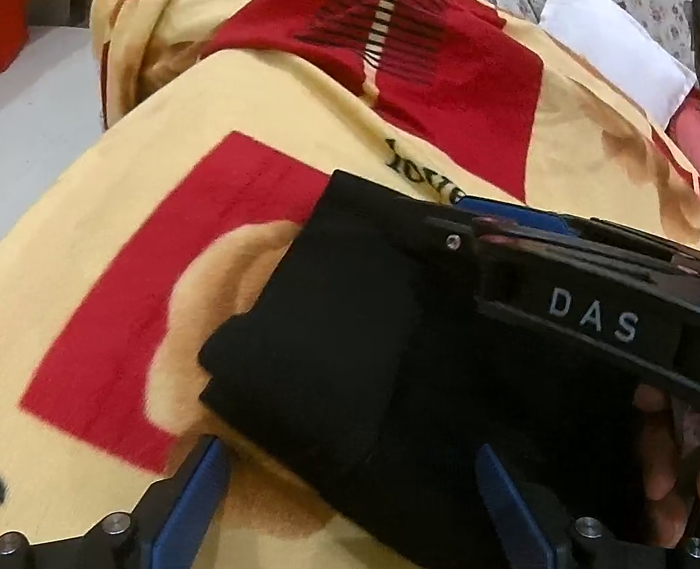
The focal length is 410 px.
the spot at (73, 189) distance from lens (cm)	14.6
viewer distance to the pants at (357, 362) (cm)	11.8
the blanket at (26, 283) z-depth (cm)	11.9
